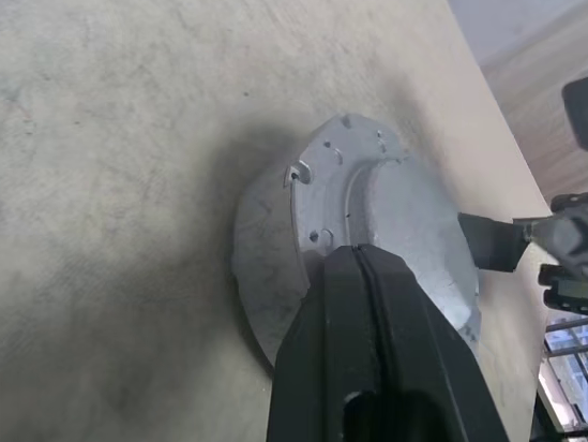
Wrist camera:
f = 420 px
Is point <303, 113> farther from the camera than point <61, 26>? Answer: yep
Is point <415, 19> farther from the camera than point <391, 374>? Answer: yep
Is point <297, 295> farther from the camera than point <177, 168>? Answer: nope
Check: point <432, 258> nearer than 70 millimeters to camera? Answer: nope
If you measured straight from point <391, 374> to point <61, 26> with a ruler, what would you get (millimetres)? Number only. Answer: 117
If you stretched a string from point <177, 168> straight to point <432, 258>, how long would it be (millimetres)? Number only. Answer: 83
